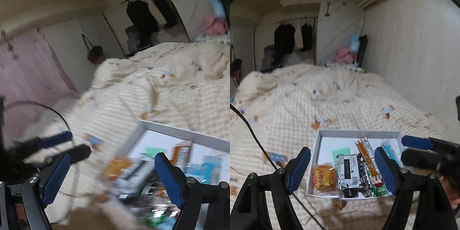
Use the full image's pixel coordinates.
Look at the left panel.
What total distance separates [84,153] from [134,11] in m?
2.326

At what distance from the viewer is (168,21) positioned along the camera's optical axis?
140.1cm

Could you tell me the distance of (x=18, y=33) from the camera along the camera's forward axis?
42.55 inches

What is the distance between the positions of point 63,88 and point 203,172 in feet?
5.838

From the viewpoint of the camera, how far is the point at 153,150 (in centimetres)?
27.8

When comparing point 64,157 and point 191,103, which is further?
point 191,103

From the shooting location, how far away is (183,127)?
0.262 m

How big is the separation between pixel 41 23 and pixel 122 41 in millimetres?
1729

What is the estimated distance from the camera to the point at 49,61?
58.02 inches

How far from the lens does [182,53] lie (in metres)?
0.541

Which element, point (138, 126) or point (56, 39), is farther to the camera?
point (56, 39)

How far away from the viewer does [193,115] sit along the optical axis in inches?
10.04

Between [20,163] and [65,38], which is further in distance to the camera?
[65,38]

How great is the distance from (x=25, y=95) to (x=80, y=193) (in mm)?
1511

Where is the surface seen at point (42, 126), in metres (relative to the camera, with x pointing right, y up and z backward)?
(-0.930, -0.143, -1.462)

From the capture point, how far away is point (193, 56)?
0.506 m

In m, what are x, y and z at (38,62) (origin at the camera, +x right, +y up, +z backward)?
(-1.001, 0.697, -1.370)
